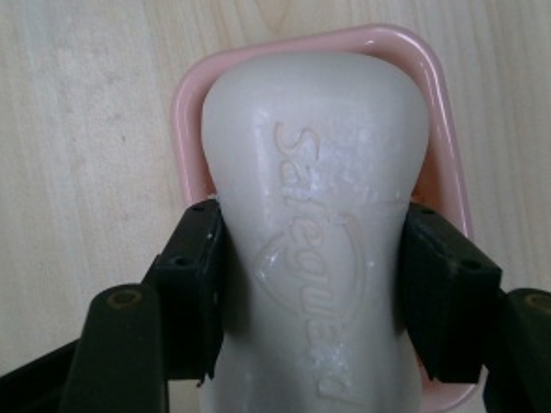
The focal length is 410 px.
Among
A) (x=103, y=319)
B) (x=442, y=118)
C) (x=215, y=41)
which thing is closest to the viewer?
(x=103, y=319)

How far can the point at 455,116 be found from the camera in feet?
0.507

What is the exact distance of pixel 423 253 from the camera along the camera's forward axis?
3.04 inches

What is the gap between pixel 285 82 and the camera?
7.3 cm

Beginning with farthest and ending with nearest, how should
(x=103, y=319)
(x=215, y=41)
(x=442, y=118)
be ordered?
(x=215, y=41) > (x=442, y=118) > (x=103, y=319)

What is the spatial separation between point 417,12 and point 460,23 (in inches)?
0.66

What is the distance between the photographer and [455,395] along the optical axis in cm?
11.9

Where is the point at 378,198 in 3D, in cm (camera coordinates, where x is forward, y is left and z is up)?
(7.6, -1.9, 0.2)

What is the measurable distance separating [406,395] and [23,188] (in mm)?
151

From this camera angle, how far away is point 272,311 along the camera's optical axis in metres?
0.076

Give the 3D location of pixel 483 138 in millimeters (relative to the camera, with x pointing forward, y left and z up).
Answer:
(155, -79, 26)

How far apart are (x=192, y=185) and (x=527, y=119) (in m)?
0.128

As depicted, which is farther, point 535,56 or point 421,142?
point 535,56

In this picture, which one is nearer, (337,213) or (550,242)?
(337,213)

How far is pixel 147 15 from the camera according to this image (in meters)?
0.152

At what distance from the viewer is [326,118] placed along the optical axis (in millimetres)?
72

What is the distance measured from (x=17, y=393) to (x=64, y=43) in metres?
0.136

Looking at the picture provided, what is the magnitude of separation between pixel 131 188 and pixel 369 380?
0.115m

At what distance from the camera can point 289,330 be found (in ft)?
0.247

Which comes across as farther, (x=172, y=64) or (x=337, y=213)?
(x=172, y=64)

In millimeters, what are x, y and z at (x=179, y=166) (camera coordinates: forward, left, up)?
(123, 29, 12)

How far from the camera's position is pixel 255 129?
73 millimetres

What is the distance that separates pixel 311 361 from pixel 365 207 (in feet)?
0.098
